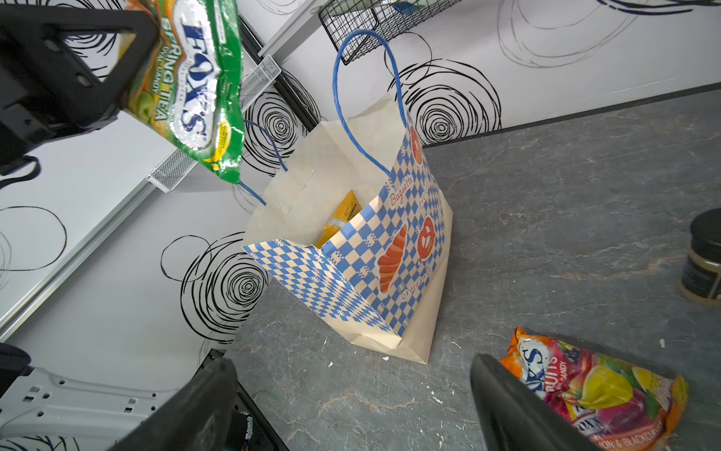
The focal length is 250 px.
So how far away from us is the green packet @ x=183, y=93 in this picture? (in inches) Use a full sentence.

The green packet @ x=183, y=93 sits 7.4 inches from the camera.

So how far away from us is the fruit-print packet @ x=624, y=406 in this picture? (in inches) Use a full sentence.

The fruit-print packet @ x=624, y=406 sits 8.5 inches from the camera.

Give the two-axis move, ignoring depth, that centers the gripper on the fruit-print packet @ x=624, y=406. (in inches) Use a full sentence.

To center the fruit-print packet @ x=624, y=406 on the tool axis, the gripper moves 9.2 inches right and 5.5 inches down.

Tell me the horizontal and vertical moves to align the end effector with the green packet @ x=183, y=93. (in inches) Use a full sentence.

The lateral and vertical move bringing the gripper in line with the green packet @ x=183, y=93 is 4.9 inches left and 3.3 inches up.

